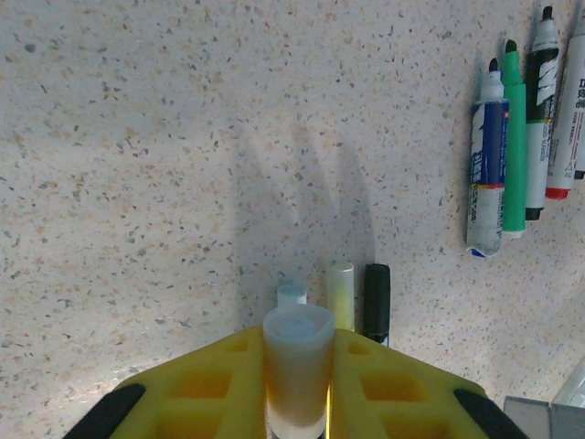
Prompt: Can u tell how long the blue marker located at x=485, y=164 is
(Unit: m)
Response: 0.118 meters

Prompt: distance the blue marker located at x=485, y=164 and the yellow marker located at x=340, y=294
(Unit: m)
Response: 0.119 meters

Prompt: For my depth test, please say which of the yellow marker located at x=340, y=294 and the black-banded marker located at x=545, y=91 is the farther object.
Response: the black-banded marker

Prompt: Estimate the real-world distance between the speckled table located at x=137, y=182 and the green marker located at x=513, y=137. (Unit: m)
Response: 0.216 meters

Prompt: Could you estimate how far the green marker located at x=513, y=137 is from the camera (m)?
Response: 0.217 meters

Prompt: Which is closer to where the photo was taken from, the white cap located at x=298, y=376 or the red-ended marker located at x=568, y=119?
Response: the white cap

